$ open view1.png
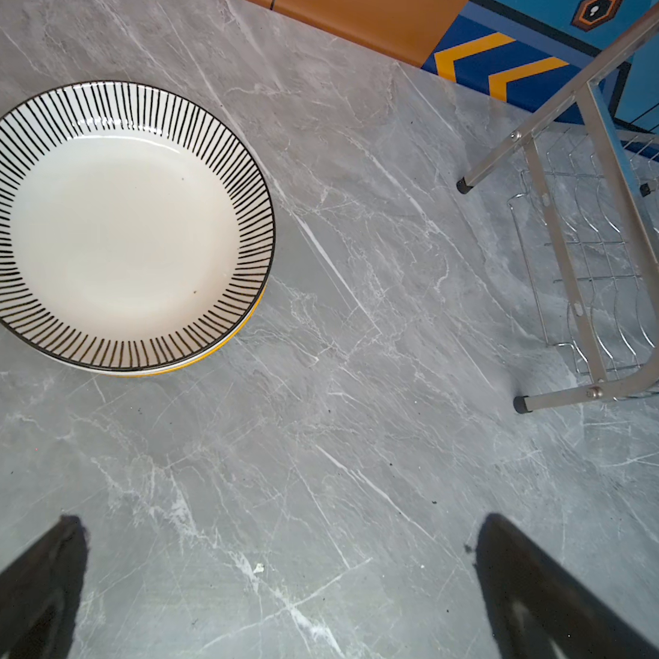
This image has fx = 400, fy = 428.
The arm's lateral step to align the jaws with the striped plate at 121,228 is 5.2in left.
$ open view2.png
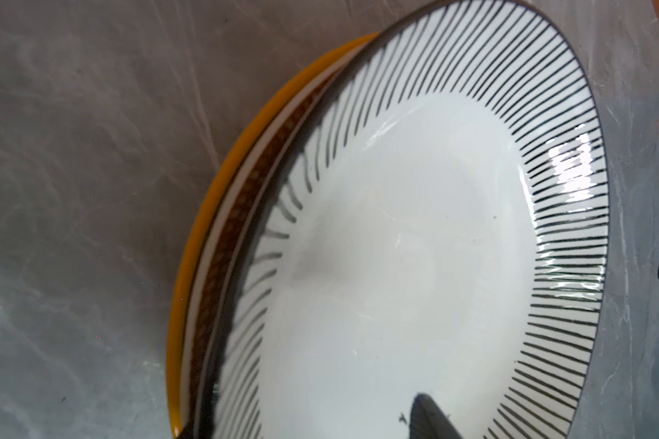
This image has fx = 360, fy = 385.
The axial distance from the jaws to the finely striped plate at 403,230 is 2.6in.
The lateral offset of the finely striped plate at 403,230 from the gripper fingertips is 1.3in right.
